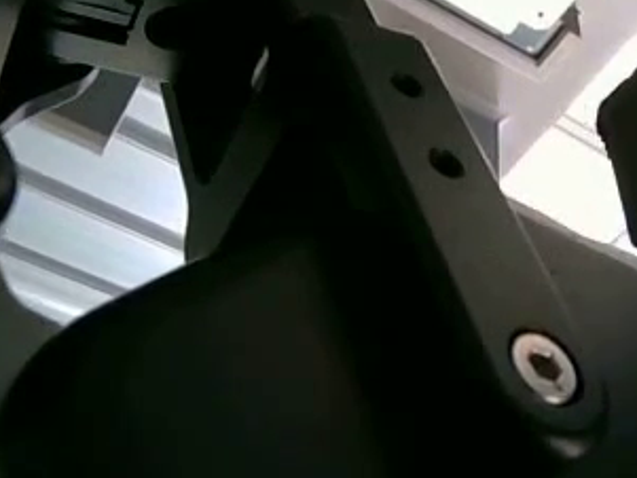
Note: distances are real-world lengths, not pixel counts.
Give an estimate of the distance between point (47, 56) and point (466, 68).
13.9cm.
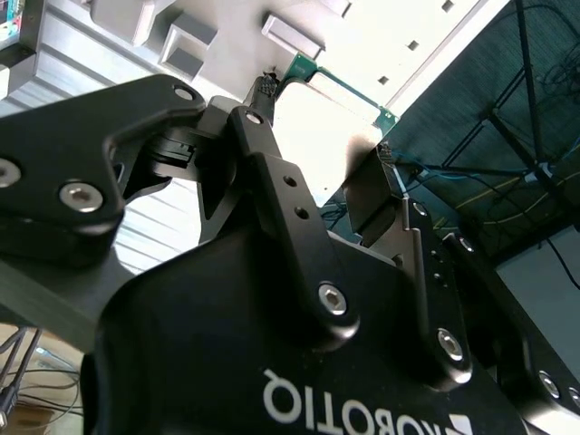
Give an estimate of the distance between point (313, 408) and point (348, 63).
34.2cm.
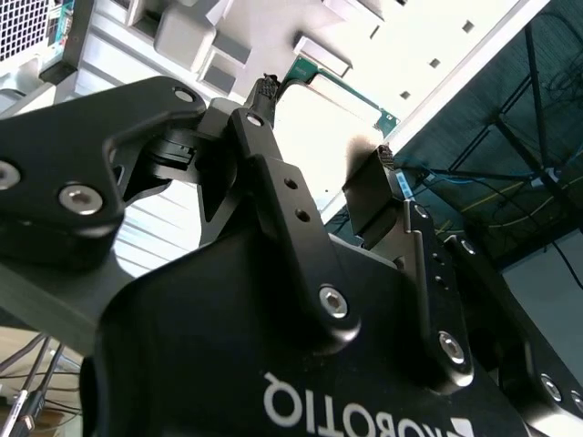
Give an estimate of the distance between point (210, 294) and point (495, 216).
174.0cm.
